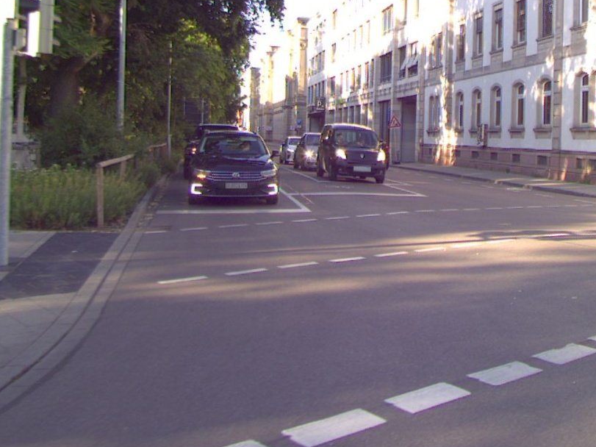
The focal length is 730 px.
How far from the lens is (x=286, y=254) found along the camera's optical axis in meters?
8.92

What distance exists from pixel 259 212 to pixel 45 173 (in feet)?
12.7

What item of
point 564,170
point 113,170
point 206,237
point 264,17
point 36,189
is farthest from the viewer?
point 264,17

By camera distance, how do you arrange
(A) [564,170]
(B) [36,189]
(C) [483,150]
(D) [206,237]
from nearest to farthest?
(D) [206,237], (B) [36,189], (A) [564,170], (C) [483,150]

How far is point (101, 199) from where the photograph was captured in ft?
37.5

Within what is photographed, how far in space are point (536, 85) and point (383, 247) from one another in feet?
73.3

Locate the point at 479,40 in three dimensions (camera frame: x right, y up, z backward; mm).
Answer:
(9311, 9004, -36027)

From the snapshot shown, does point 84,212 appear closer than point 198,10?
Yes

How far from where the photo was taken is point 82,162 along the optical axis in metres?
15.1

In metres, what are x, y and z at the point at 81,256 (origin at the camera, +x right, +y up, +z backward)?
(-2.45, -0.34, -8.84)

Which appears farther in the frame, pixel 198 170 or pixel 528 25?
pixel 528 25

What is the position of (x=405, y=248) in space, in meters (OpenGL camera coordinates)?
(1.40, -0.32, -9.41)

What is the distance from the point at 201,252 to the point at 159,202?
19.9 feet

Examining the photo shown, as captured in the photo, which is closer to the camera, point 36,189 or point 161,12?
point 36,189

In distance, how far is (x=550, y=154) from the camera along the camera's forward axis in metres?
28.1

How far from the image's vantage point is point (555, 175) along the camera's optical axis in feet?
88.9

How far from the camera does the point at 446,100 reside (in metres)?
39.8

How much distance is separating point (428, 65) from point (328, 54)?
36375 millimetres

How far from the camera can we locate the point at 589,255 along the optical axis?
886cm

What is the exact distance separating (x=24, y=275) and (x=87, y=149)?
7.73 meters

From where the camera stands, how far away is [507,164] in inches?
1269

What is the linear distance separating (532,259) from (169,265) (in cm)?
419

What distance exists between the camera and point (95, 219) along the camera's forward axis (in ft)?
37.8
